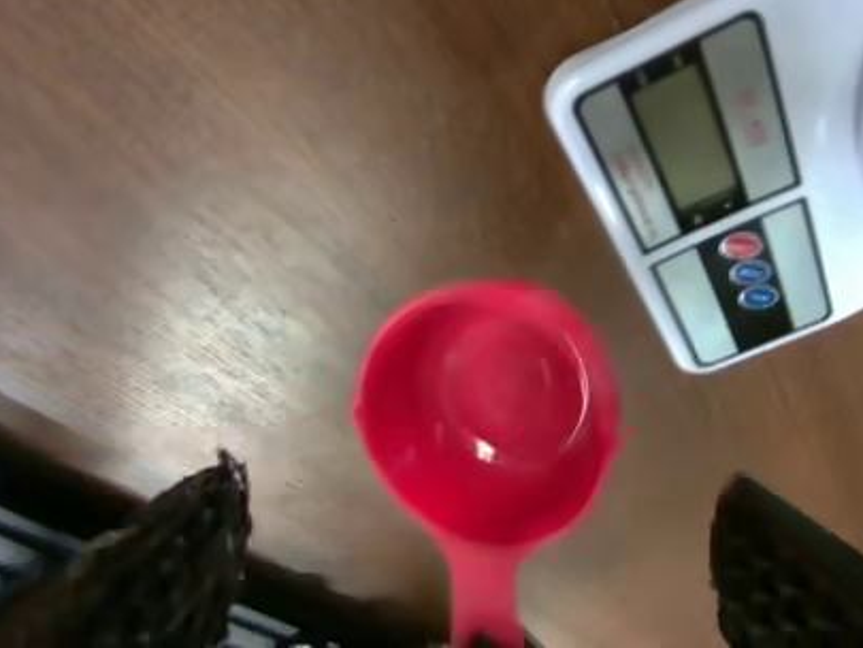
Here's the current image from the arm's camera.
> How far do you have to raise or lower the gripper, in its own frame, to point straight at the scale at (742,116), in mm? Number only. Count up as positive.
+21
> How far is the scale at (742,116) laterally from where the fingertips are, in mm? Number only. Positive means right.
+76
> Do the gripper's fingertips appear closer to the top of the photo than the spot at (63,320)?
no
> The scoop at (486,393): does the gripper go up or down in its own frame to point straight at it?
down
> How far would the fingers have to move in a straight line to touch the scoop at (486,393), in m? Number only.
0.064
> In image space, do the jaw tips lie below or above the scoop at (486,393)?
below
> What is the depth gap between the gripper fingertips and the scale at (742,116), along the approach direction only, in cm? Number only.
13.5
